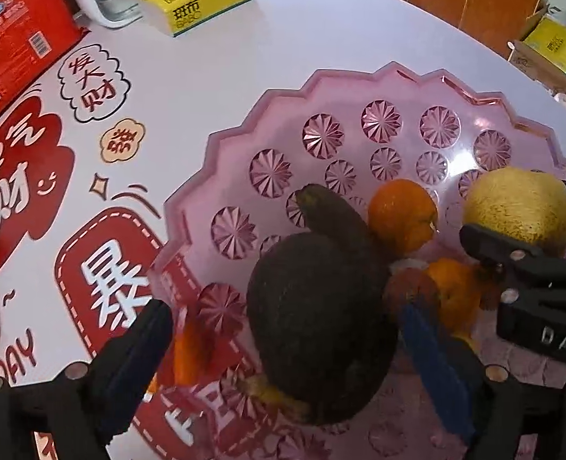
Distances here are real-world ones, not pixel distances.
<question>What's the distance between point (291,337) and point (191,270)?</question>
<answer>59 mm</answer>
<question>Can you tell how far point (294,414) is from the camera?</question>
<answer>135 mm</answer>
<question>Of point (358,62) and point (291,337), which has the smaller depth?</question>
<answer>point (291,337)</answer>
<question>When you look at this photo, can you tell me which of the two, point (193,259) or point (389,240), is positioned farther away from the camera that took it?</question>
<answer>point (389,240)</answer>
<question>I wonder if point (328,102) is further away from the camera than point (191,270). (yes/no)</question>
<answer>yes</answer>
